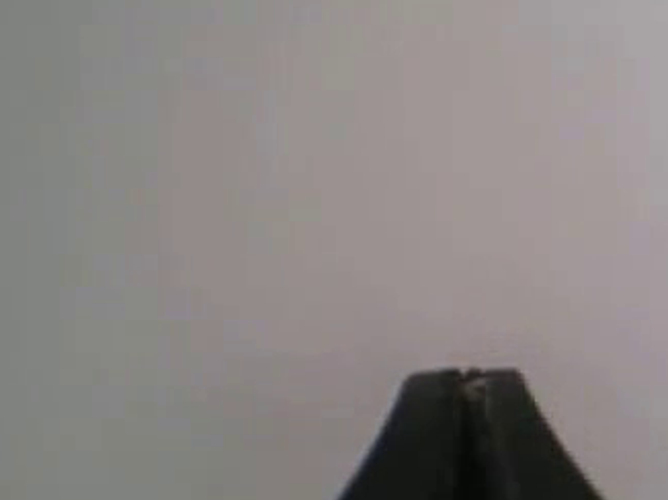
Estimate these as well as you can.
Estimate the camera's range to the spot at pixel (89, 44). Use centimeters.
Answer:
34.3 centimetres
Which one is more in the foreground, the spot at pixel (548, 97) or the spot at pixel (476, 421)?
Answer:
The spot at pixel (476, 421)
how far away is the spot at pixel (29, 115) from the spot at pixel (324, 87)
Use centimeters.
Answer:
10.0 centimetres
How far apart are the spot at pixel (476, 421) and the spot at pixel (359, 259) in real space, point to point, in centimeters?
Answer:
22.5 centimetres
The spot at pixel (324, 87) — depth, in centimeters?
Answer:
32.6 centimetres
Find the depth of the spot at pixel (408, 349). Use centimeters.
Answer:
32.3 centimetres
